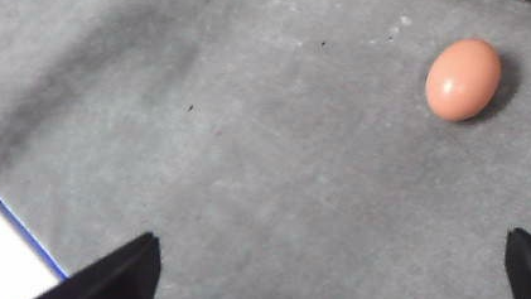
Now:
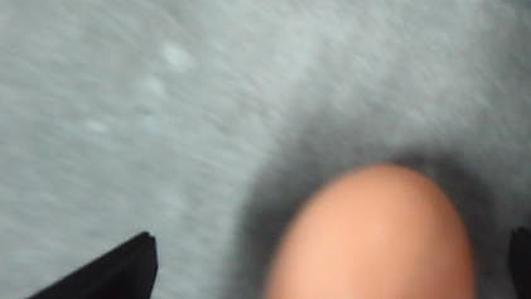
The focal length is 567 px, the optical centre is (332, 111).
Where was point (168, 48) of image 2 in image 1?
[403, 17]
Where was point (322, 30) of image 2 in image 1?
[464, 14]
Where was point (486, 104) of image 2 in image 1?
[523, 40]
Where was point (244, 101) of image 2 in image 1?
[429, 35]
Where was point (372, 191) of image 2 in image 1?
[470, 43]
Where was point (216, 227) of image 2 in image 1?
[411, 73]
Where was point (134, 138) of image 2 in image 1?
[385, 45]
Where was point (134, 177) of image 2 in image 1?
[383, 57]
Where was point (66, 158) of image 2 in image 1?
[359, 50]
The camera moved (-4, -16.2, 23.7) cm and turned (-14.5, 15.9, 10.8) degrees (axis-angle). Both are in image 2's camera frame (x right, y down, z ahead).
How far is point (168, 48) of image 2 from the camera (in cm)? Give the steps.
In image 1: (403, 17)
Lens distortion: small
Corrected for the turn = (403, 17) rotated by (14.5, -15.9, -10.8) degrees = (209, -140)
Shift in y = -140 - 48 = -188 px
Pixels from centre = -140 - 111 = -251 px
Depth = (focal length · move down - pixels from centre · move ahead) / shift = (567 · (-16.2) - (-251) · 23.7) / (-188) = (-9185.4 - (-5948.7)) / (-188) = -3236.7 / (-188) = 17.2 cm
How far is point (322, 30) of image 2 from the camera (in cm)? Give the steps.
In image 1: (464, 14)
Lens distortion: small
Corrected for the turn = (464, 14) rotated by (14.5, -15.9, -10.8) degrees = (273, -150)
Shift in y = -150 - 30 = -180 px
Pixels from centre = -150 - 111 = -261 px
Depth = (focal length · move down - pixels from centre · move ahead) / shift = (567 · (-16.2) - (-261) · 23.7) / (-180) = (-9185.4 - (-6185.7)) / (-180) = -2999.7 / (-180) = 16.7 cm
